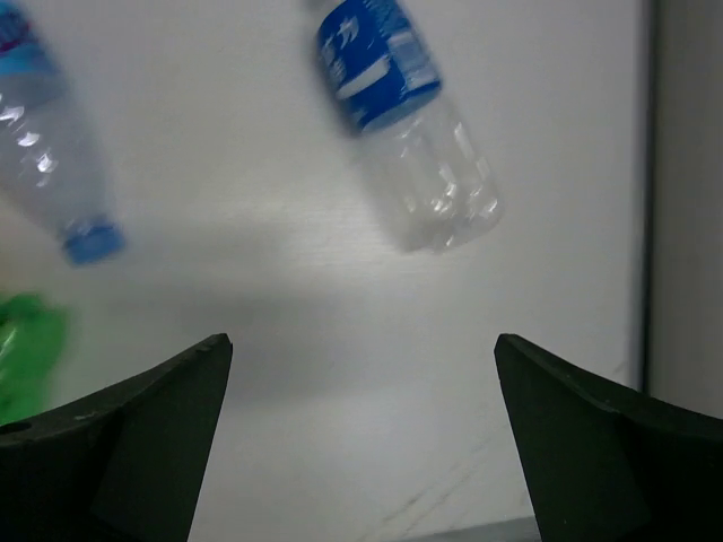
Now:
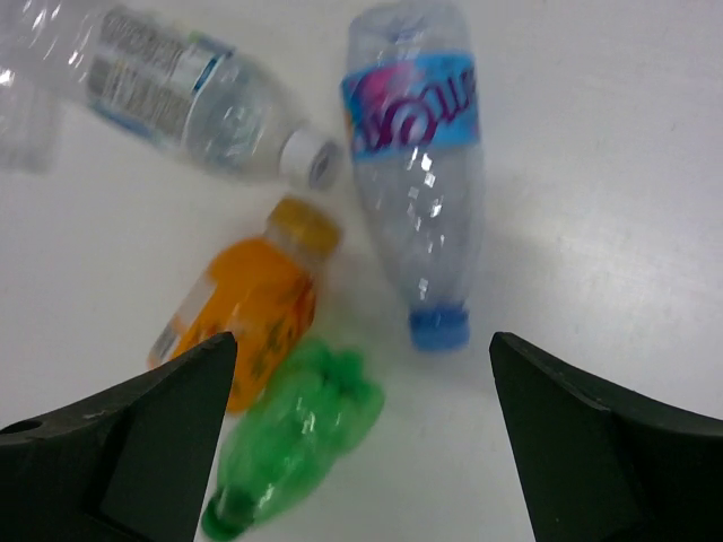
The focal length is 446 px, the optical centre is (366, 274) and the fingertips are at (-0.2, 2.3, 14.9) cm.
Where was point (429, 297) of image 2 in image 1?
[75, 225]
